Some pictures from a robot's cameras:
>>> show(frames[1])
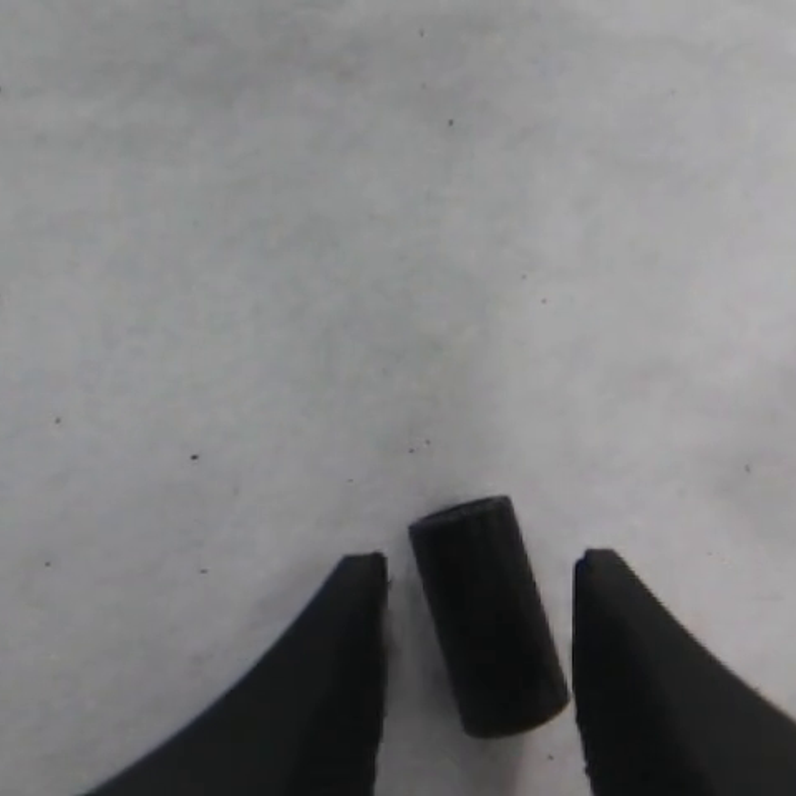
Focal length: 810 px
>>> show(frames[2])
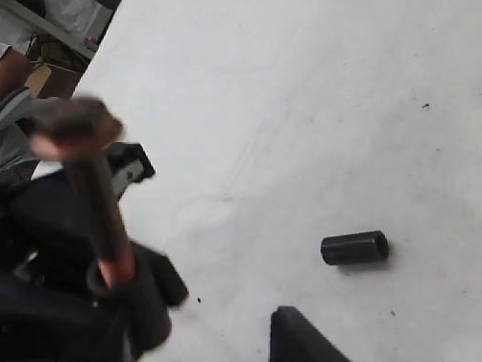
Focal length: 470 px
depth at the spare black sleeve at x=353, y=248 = 10 inches
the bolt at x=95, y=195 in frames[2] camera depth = 5 inches
